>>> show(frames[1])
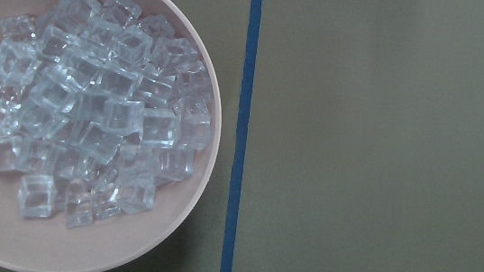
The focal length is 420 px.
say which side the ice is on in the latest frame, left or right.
Left
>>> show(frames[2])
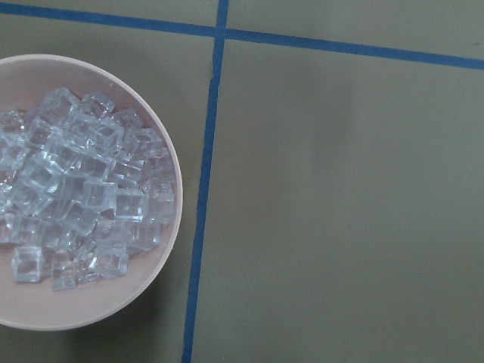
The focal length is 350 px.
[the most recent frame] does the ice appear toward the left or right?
Left
